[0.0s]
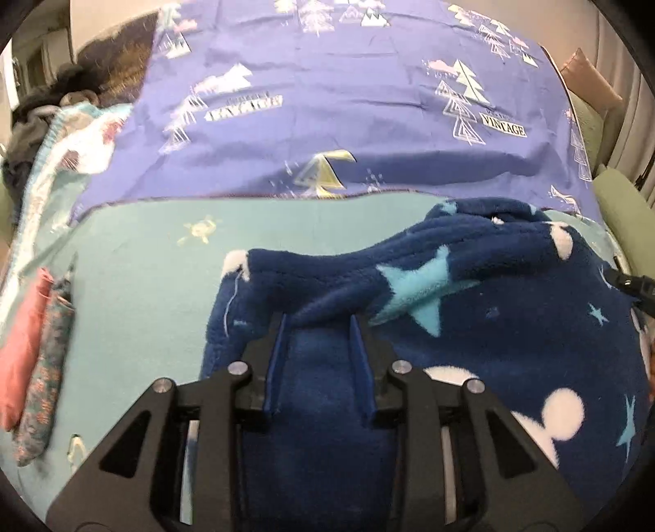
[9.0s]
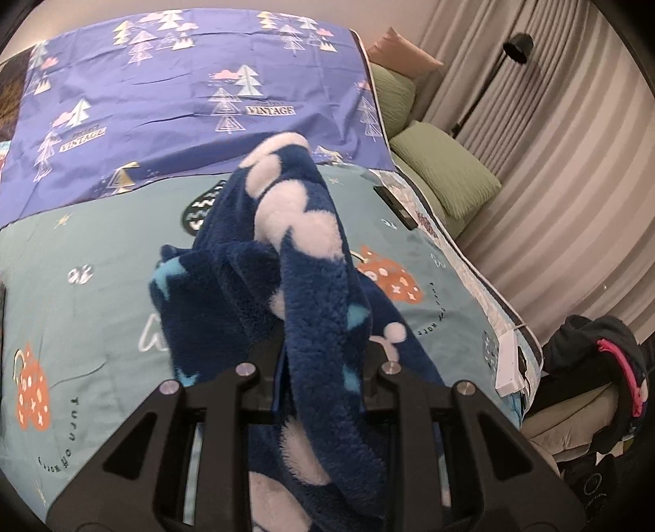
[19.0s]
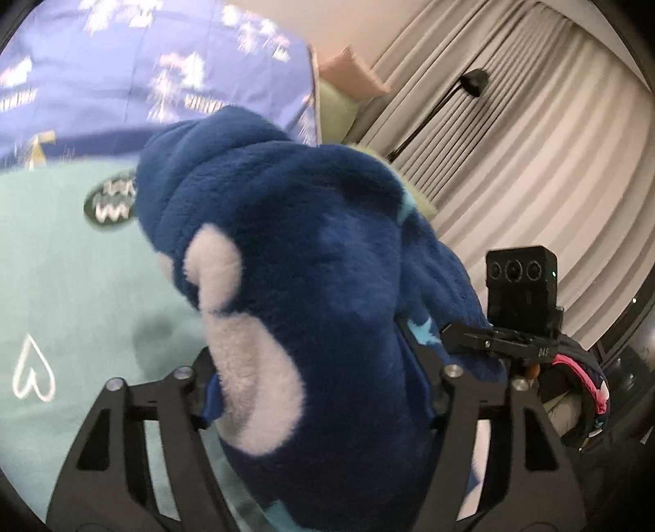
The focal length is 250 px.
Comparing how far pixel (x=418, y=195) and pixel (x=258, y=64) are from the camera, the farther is pixel (x=418, y=195).
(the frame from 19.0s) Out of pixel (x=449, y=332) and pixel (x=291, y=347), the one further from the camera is pixel (x=449, y=332).
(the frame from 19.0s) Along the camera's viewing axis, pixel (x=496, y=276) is 21 centimetres out.
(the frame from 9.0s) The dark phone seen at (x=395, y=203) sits 66 centimetres from the camera.
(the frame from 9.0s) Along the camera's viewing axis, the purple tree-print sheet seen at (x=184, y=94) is 55 centimetres out.
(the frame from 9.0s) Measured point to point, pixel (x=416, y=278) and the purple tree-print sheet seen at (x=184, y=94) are 78 centimetres apart.
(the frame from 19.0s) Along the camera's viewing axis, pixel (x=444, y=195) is 109 centimetres out.
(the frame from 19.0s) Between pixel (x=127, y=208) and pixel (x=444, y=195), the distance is 123 centimetres.
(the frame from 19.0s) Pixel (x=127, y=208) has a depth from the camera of 22 centimetres.
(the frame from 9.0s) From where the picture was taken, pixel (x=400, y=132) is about 120 centimetres away.
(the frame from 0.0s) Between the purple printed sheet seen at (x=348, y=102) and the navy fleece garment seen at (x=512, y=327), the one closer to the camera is the navy fleece garment.
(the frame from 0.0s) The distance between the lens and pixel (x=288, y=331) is 11 centimetres.
